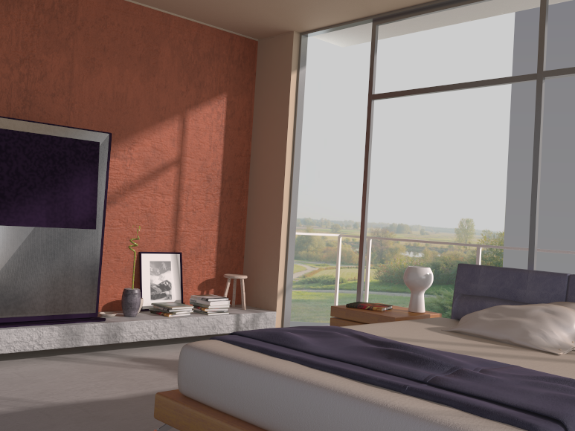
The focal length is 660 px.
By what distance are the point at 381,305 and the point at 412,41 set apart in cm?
2054

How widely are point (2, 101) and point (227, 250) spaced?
8.64 feet

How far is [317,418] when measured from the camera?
98.9 inches

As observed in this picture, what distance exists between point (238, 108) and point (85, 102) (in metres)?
1.70

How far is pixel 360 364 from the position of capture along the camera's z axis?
2.84 metres

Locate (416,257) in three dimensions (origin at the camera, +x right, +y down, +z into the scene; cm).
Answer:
(469, 153, 2389)

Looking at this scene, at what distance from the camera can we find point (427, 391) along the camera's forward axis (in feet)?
7.90

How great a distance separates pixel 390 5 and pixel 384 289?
18.8 metres

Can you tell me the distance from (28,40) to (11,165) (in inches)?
46.1

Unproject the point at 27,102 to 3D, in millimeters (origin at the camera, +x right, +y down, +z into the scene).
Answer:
(-2160, -941, 5590)

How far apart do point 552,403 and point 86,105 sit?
15.8 ft

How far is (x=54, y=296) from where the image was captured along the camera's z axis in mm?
5310

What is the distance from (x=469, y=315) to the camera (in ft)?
13.3

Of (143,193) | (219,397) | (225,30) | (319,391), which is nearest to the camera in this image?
(319,391)

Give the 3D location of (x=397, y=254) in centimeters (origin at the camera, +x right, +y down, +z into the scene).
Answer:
(401, 142, 2386)

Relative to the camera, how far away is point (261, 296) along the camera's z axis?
6920mm

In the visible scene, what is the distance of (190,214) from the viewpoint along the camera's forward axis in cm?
670

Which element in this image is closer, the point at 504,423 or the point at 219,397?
the point at 504,423

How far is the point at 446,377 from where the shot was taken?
262 cm

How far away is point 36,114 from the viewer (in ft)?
18.5

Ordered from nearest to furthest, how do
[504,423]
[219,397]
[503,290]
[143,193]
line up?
[504,423] → [219,397] → [503,290] → [143,193]

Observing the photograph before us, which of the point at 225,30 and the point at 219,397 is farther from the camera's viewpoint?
the point at 225,30

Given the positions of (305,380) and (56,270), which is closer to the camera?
(305,380)
